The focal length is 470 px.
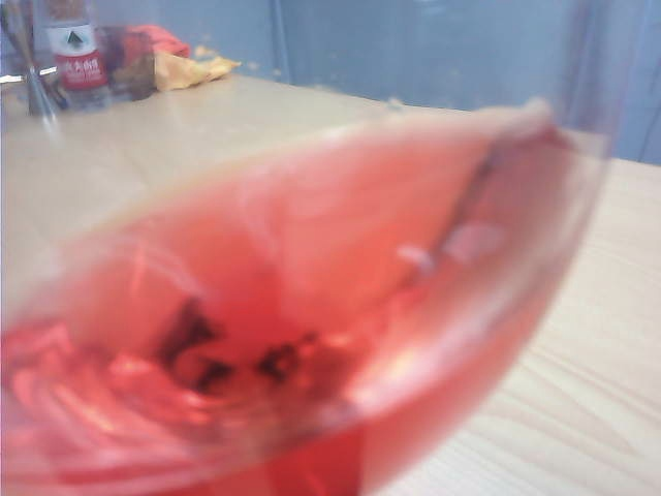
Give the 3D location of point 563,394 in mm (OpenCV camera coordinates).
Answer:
(112, 73, 233)

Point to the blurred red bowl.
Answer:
(310,311)

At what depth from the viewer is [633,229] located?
385mm

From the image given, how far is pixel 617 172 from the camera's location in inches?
19.62

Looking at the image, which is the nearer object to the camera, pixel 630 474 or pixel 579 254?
pixel 630 474

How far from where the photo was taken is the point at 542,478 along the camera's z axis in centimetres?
19.3

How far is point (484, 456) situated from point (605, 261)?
0.682ft

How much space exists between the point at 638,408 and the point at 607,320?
70 millimetres

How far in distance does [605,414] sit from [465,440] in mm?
71

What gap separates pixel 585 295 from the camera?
0.306 m

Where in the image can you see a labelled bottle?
[76, 56]

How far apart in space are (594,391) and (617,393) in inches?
0.42

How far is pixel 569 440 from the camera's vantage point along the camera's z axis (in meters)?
0.210

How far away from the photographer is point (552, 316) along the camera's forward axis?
0.941ft

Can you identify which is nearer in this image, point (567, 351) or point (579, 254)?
point (567, 351)

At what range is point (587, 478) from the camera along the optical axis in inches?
7.62

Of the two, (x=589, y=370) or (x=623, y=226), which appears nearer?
(x=589, y=370)

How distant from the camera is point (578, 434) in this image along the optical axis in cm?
21.2

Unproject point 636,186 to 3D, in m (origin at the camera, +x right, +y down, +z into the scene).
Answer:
(0.295, -0.059, 0.464)
